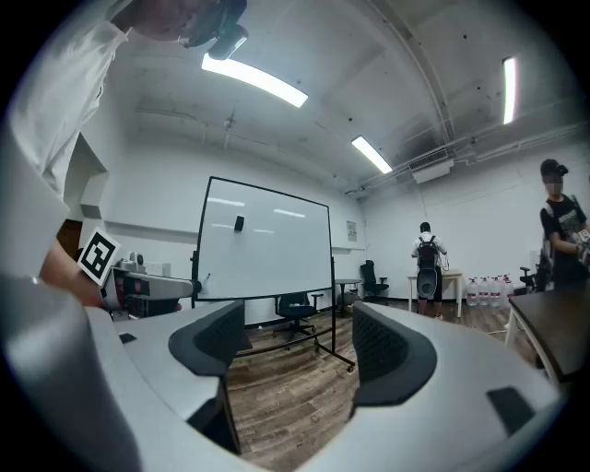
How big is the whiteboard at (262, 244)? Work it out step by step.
True size ≈ 92.1 cm
Edge pixels: (262, 187), (262, 298)
Apparent size = 298 − 187 = 111 px
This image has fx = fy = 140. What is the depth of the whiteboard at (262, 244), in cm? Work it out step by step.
Distance = focal length × true size / apparent size = 140 × 92.1 / 111 = 116.2 cm
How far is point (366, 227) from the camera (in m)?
4.392
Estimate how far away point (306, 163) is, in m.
2.930
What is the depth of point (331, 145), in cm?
264.4
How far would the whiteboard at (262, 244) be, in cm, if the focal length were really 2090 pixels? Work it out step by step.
Distance = focal length × true size / apparent size = 2090 × 92.1 / 111 = 1734.1 cm
